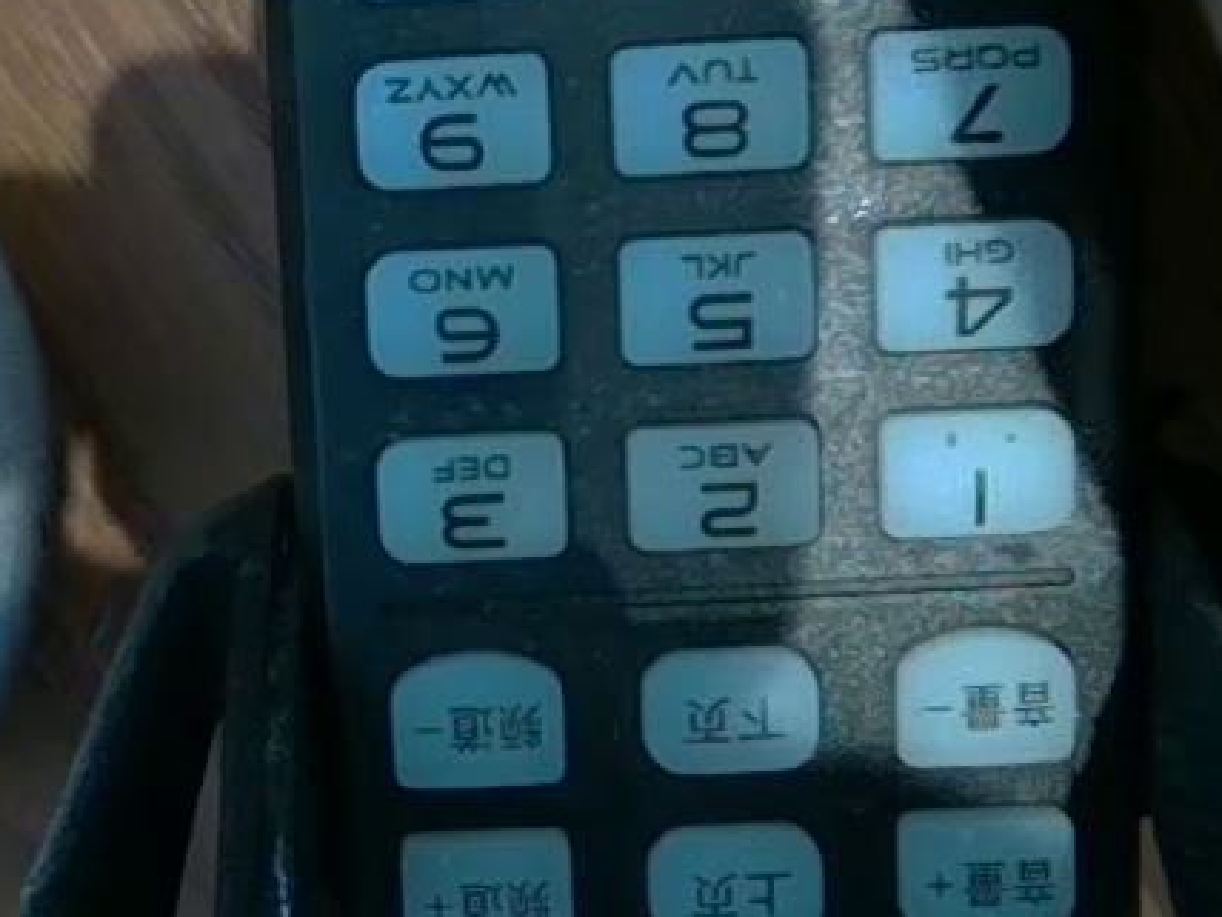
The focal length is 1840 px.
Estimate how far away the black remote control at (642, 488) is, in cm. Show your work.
True size: about 4.5 cm
Edges: (305, 503), (1129, 468)
Size in pixels = sqrt((1129 - 305)^2 + (503 - 468)^2) = 825 px
Depth = focal length * true size / size in pixels = 1840 * 4.5 / 825 = 10.0 cm
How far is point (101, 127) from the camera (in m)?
0.177
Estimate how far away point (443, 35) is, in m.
0.098
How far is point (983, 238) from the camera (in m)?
0.098
